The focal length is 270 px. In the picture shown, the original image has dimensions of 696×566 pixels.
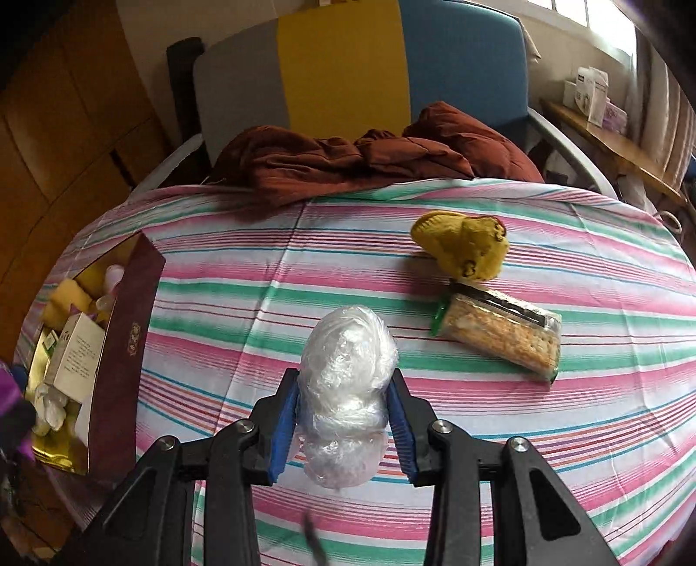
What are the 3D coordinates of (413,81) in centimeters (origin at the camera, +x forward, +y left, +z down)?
(53.8, -20.2, -62.7)

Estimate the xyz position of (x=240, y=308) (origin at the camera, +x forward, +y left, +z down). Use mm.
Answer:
(225, 90, 3)

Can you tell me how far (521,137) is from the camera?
0.563m

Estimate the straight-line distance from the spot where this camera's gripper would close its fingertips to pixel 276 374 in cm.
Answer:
7.7

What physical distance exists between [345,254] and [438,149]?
16.7 cm

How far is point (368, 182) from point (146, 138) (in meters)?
1.404

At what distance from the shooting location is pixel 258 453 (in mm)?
67

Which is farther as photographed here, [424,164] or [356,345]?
[424,164]

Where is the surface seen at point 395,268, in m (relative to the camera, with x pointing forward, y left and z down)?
(0.227, -0.046, -0.031)

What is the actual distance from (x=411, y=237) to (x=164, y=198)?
1.576ft

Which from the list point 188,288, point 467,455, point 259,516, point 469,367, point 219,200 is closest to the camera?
point 467,455

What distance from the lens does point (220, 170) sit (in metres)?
0.355

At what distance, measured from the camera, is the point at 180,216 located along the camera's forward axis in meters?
0.348

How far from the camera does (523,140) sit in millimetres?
569

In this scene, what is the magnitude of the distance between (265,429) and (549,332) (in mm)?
196

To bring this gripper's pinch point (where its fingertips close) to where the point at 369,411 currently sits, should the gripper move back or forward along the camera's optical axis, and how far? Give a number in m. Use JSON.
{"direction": "back", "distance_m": 0.031}

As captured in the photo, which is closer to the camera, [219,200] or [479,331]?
[479,331]

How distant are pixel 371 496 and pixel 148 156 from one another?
156.6 cm

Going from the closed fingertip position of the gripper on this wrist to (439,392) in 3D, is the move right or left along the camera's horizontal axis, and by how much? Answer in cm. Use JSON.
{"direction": "right", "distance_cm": 6.4}

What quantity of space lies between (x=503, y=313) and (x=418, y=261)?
9.0 cm

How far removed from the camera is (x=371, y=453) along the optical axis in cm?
9.7

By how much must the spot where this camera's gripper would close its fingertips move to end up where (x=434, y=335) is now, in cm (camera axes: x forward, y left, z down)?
(5.8, -6.7, -1.4)

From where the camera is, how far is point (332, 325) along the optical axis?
0.359ft

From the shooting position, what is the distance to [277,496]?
137 millimetres

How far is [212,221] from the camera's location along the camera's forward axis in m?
0.316

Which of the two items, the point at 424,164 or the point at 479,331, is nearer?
the point at 479,331

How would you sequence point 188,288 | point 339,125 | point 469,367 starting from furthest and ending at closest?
1. point 339,125
2. point 188,288
3. point 469,367
